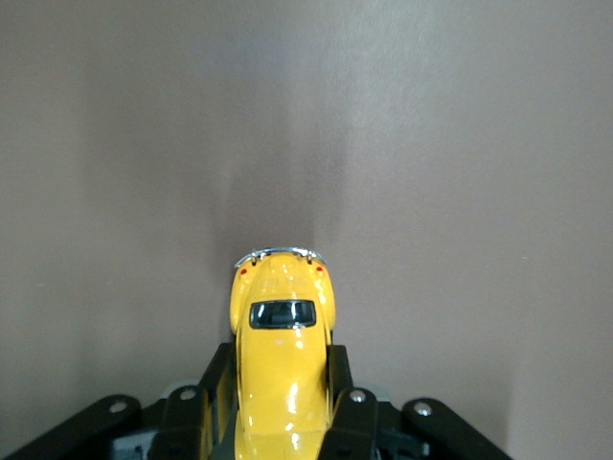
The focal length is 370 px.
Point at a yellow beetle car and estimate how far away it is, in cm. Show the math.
Position in the image: (282, 299)
Opposite edges: (237, 353), (326, 353)
Span in the image = 326 - 237 = 89 px
Actual span ≈ 3.6 cm
Depth = focal length · actual span / span in the image = 370 · 3.6 / 89 = 15.0 cm
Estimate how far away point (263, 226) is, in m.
0.206
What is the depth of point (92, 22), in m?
0.190
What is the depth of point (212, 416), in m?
0.122
